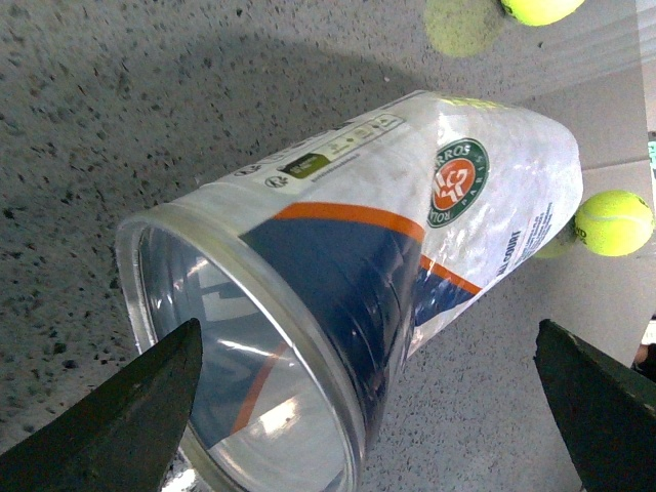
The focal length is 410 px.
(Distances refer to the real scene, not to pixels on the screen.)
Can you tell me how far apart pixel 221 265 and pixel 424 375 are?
170 millimetres

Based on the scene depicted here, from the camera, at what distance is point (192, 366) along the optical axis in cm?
9.7

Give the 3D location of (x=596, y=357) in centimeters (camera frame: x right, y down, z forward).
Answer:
(5.6, 2.2, 8.4)

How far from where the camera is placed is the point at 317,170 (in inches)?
3.89

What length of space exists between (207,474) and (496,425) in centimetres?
22.4

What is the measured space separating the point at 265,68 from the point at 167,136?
0.049 m

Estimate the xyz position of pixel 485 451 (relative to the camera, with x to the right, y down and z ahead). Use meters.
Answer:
(0.101, 0.127, 0.259)

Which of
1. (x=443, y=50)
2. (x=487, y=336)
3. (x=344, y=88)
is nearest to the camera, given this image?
(x=344, y=88)

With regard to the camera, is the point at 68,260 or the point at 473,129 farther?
the point at 473,129

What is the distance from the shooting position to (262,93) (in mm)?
146

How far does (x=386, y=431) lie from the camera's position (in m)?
0.189

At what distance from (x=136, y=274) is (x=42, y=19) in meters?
0.066

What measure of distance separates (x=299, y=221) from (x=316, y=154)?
0.027m

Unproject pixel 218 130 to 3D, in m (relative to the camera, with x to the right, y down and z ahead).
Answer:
(-0.035, -0.039, 0.133)

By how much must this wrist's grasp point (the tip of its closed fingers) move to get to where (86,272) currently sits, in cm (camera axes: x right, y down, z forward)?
(-7.1, -1.6, 0.3)

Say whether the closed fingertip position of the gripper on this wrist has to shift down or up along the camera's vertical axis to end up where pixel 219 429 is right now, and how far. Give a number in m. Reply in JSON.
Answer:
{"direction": "down", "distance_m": 0.029}

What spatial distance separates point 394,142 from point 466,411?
0.190 meters

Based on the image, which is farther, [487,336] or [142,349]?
[487,336]

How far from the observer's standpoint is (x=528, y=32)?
36.3 cm

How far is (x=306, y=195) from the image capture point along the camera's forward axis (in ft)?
0.300

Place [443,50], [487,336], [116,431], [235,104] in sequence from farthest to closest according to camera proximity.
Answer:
[487,336], [443,50], [235,104], [116,431]

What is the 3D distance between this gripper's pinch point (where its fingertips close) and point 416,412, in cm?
12.6

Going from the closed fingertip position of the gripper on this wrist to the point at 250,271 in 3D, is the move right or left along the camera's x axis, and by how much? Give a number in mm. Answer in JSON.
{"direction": "left", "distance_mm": 22}

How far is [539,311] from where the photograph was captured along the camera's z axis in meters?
0.349

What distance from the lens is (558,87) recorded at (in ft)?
1.379

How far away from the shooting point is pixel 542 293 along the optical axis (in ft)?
1.174
